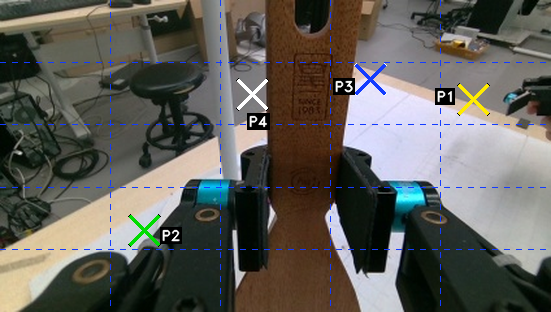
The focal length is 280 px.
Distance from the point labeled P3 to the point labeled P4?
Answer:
133.6cm
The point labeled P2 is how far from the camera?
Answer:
38.5cm
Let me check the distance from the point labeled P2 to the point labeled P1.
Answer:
234.9cm
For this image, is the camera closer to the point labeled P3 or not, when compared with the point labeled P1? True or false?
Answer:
True
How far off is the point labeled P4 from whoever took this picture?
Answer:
201.8cm
